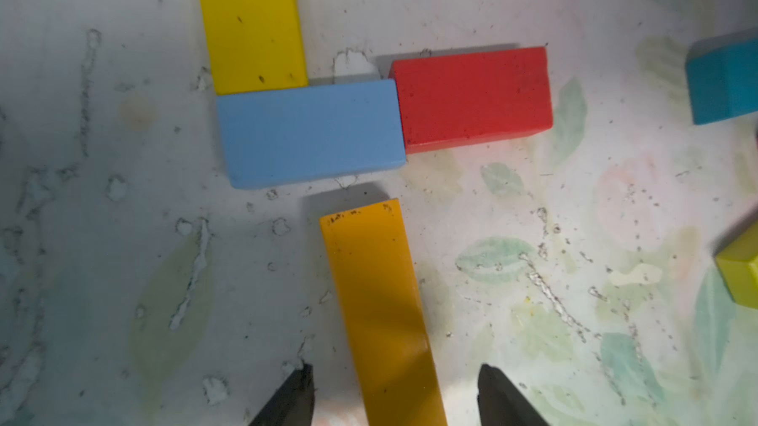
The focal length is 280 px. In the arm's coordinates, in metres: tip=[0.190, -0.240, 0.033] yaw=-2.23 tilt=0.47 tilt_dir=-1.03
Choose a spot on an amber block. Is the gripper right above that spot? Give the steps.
Amber block: pixel (381, 314)
Going straight down, the gripper lands at: (397, 365)
Gap right in the image ~ -0.005 m
Gap up in the image ~ 0.016 m
Image right, in the arm's axes = (cos(yaw), sin(yaw)) = (cos(-2.23), sin(-2.23)) = (-0.612, -0.790)
Image up, in the arm's axes = (-sin(yaw), cos(yaw)) = (0.790, -0.612)
Move = gap right * image right + gap up * image up = -0.005 * (-0.612, -0.790) + 0.016 * (0.790, -0.612) = (0.016, -0.006) m
New position = tip + move = (0.190, -0.240) + (0.016, -0.006) = (0.206, -0.246) m
Length of the move = sqrt(0.016**2 + (-0.006)**2) = 0.017 m
Lined up (within 0.02 m)? 0.017 < 0.02, so yes
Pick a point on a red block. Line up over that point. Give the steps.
Red block: pixel (474, 97)
Going straight down, the gripper lands at: (397, 365)
Gap right in the image ~ 0.029 m
Gap up in the image ~ 0.087 m
Image right, in the arm's axes = (cos(yaw), sin(yaw)) = (cos(-2.23), sin(-2.23)) = (-0.612, -0.790)
Image up, in the arm's axes = (-sin(yaw), cos(yaw)) = (0.790, -0.612)
Move = gap right * image right + gap up * image up = 0.029 * (-0.612, -0.790) + 0.087 * (0.790, -0.612) = (0.051, -0.076) m
New position = tip + move = (0.190, -0.240) + (0.051, -0.076) = (0.241, -0.316) m
Length of the move = sqrt(0.051**2 + (-0.076)**2) = 0.092 m
Already lined up (within 0.02 m)? 0.092 >= 0.02, so no
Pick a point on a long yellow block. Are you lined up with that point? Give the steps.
Long yellow block: pixel (250, 16)
Going straight down, the gripper lands at: (397, 365)
Gap right in the image ~ -0.046 m
Gap up in the image ~ 0.107 m
Image right, in the arm's axes = (cos(yaw), sin(yaw)) = (cos(-2.23), sin(-2.23)) = (-0.612, -0.790)
Image up, in the arm's axes = (-sin(yaw), cos(yaw)) = (0.790, -0.612)
Move = gap right * image right + gap up * image up = -0.046 * (-0.612, -0.790) + 0.107 * (0.790, -0.612) = (0.113, -0.029) m
New position = tip + move = (0.190, -0.240) + (0.113, -0.029) = (0.303, -0.269) m
Length of the move = sqrt(0.113**2 + (-0.029)**2) = 0.117 m
Lined up (within 0.02 m)? 0.117 >= 0.02, so no
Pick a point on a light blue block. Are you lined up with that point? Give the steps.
Light blue block: pixel (310, 133)
Going straight down, the gripper lands at: (397, 365)
Gap right in the image ~ -0.029 m
Gap up in the image ~ 0.073 m
Image right, in the arm's axes = (cos(yaw), sin(yaw)) = (cos(-2.23), sin(-2.23)) = (-0.612, -0.790)
Image up, in the arm's axes = (-sin(yaw), cos(yaw)) = (0.790, -0.612)
Move = gap right * image right + gap up * image up = -0.029 * (-0.612, -0.790) + 0.073 * (0.790, -0.612) = (0.075, -0.022) m
New position = tip + move = (0.190, -0.240) + (0.075, -0.022) = (0.265, -0.262) m
Length of the move = sqrt(0.075**2 + (-0.022)**2) = 0.078 m
Lined up (within 0.02 m)? 0.078 >= 0.02, so no
